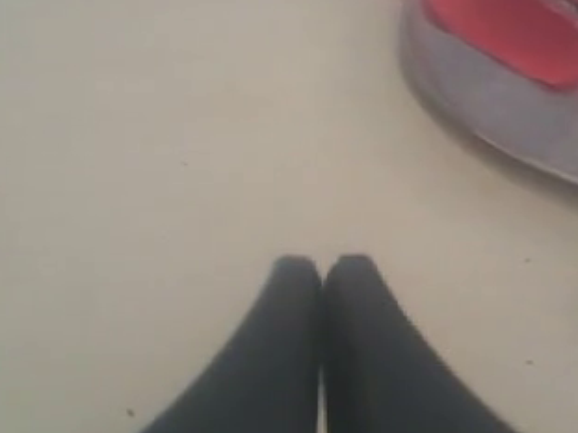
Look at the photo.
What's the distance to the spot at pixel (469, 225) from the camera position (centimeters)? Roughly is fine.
Roughly 38 cm.
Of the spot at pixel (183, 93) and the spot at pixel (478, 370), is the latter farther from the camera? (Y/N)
N.
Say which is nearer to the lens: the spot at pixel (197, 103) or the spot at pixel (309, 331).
The spot at pixel (309, 331).
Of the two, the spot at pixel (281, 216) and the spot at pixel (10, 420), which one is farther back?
The spot at pixel (281, 216).
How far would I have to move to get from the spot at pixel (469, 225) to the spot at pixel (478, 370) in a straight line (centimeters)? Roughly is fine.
Roughly 7 cm.
